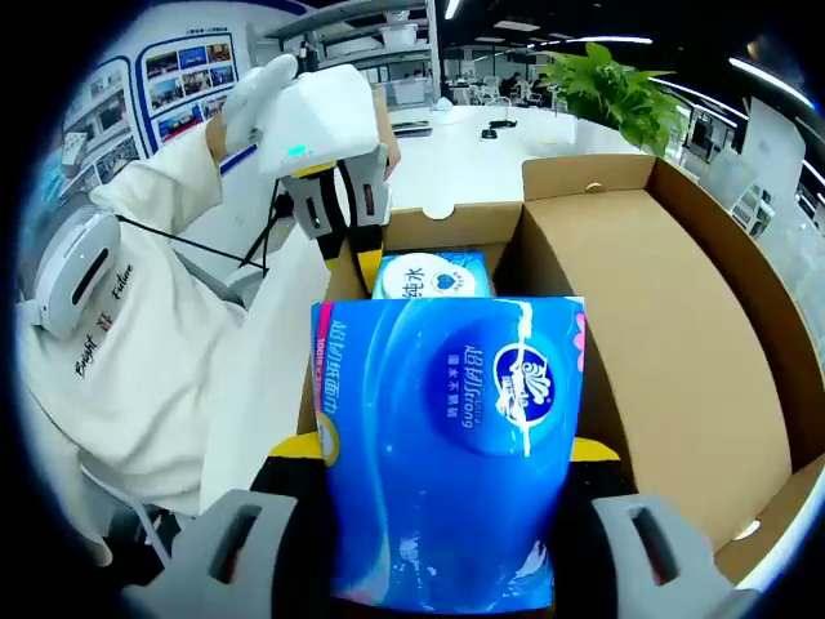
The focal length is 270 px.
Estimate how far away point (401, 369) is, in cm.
7.1
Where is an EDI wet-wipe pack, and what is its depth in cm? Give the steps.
Location: (432, 275)
Edges: (377, 276), (487, 273)
Size in pixels = sqrt((487 - 377)**2 + (276 - 273)**2) = 110 px
Physical size ~ 9.0 cm
Distance from the camera = focal length * physical size / size in pixels = 270 * 9.0 / 110 = 22.1 cm
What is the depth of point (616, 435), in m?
0.101
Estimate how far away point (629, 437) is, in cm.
9.3
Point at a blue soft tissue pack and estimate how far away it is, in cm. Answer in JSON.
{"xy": [445, 439], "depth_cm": 6.7}
